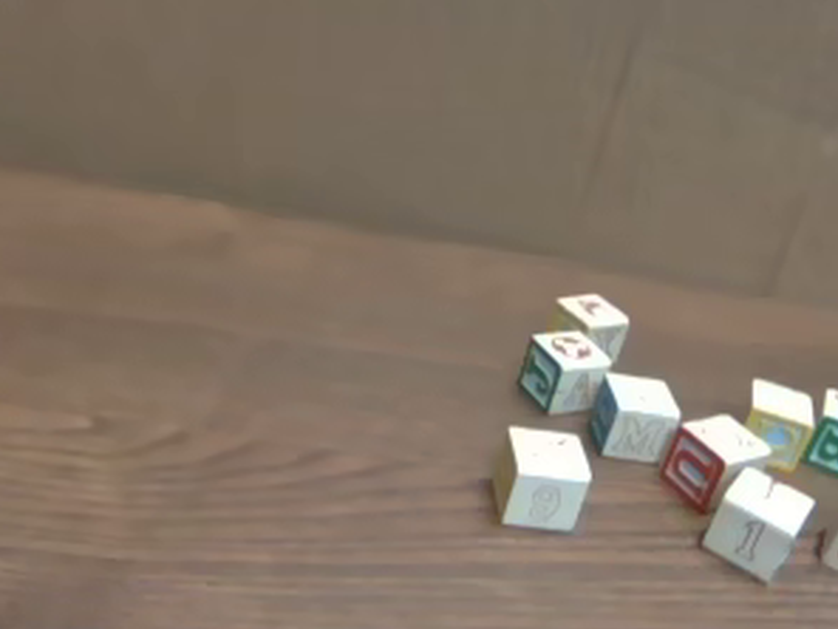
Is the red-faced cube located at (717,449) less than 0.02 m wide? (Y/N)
N.
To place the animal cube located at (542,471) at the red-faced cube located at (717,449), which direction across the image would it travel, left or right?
Right.
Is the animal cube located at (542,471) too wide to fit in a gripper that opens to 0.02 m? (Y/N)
Y.
